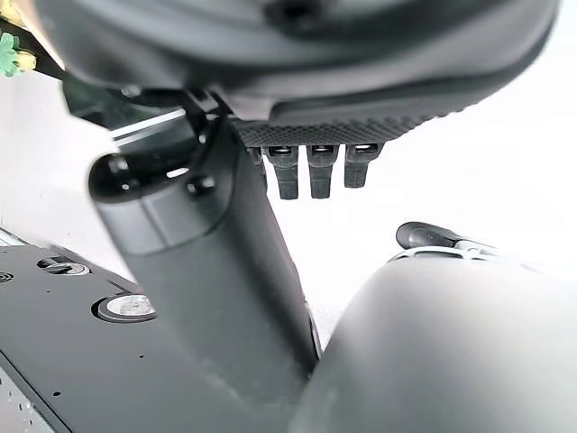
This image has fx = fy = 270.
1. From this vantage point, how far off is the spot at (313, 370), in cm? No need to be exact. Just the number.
10
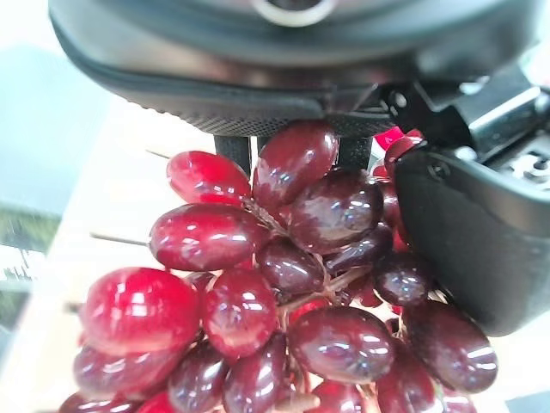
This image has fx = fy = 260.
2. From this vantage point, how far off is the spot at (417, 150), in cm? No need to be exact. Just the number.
6
